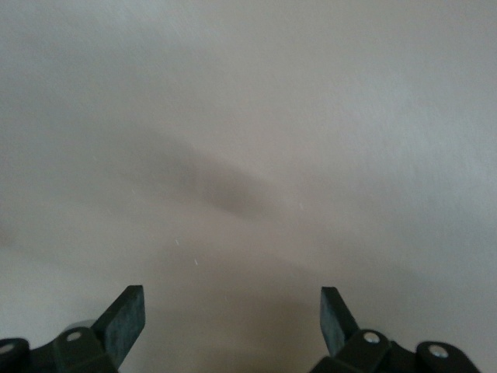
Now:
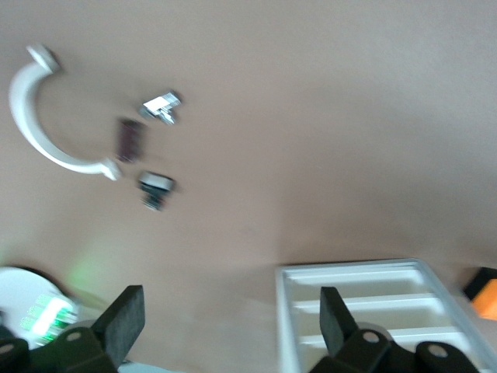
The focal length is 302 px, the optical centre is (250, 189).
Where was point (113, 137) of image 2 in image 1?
out of view
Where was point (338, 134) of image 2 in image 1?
[227, 206]
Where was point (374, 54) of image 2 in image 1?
[284, 70]
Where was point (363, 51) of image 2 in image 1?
[263, 63]
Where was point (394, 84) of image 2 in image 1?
[323, 129]
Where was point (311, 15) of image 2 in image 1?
out of view
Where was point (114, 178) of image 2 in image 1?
out of view
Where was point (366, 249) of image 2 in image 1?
out of view
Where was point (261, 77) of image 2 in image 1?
[86, 90]
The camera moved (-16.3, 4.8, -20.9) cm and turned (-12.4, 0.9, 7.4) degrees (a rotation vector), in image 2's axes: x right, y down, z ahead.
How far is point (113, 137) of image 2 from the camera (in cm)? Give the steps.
In image 1: out of view, so can't triangulate
Depth ≈ 47.0 cm
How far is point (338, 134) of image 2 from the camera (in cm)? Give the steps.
In image 1: (227, 206)
Lens distortion: small
Corrected for the turn = (227, 206) rotated by (12.4, -0.9, -7.4) degrees = (220, 144)
Parallax in x = 220 − 338 = -118 px
Pixels from centre = 220 − 250 = -30 px
Depth = (focal length × move right − pixels from centre × move ahead) / parallax = (302 × (-16.3) − (-30) × (-20.9)) / (-118) = (-4922.6 − 627) / (-118) = -5549.6 / (-118) = 47.0 cm
